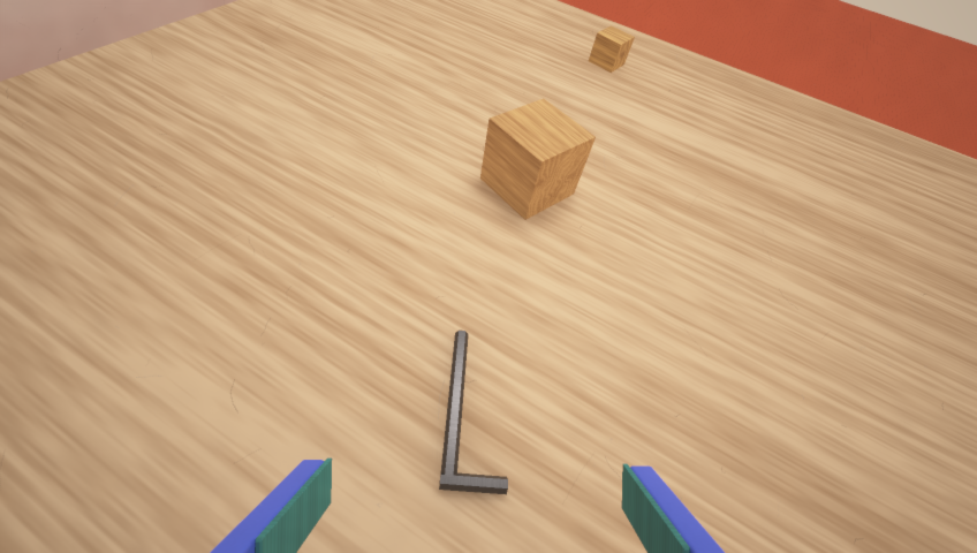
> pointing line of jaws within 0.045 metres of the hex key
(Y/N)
Y
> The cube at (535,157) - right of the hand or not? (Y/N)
Y
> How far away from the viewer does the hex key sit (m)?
It's 0.197 metres away.
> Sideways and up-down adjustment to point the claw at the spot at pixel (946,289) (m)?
0.331 metres to the right and 0.048 metres up should do it.
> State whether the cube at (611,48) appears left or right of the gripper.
I'd say right.
